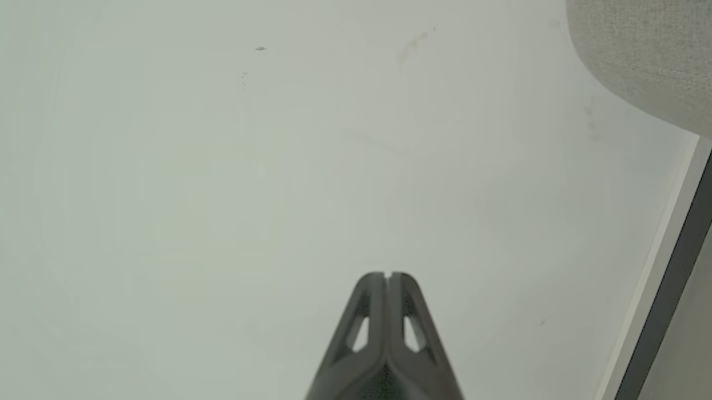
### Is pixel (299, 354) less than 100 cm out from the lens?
Yes

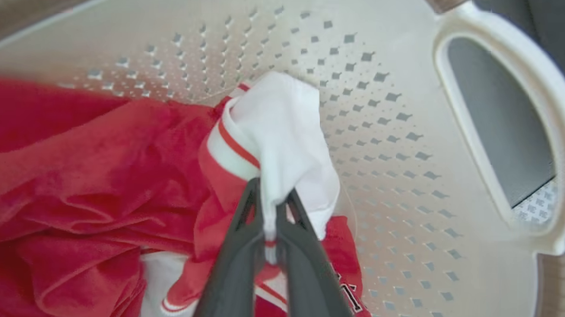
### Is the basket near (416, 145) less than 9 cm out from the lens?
No

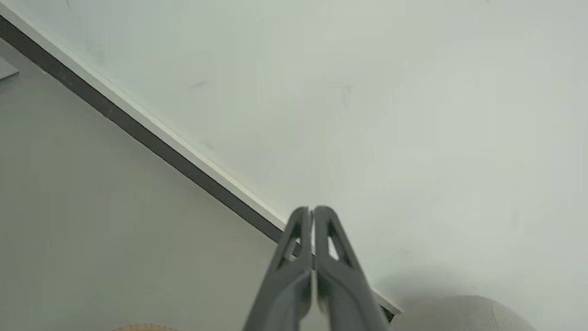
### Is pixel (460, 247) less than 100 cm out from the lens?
Yes

